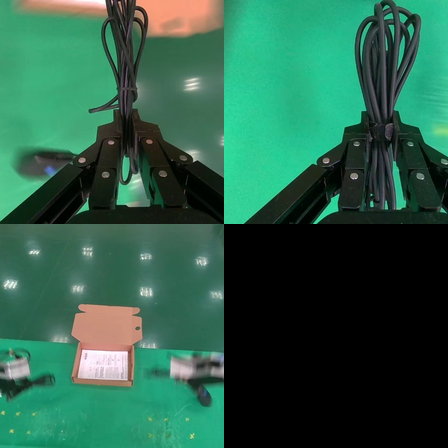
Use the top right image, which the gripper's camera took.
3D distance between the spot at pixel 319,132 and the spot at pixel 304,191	22 centimeters
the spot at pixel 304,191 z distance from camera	9 centimeters
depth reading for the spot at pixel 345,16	27 centimeters
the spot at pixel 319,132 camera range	31 centimeters
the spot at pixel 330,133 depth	30 centimeters
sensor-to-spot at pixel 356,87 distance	28 centimeters
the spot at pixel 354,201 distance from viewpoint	8 centimeters
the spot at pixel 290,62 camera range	31 centimeters
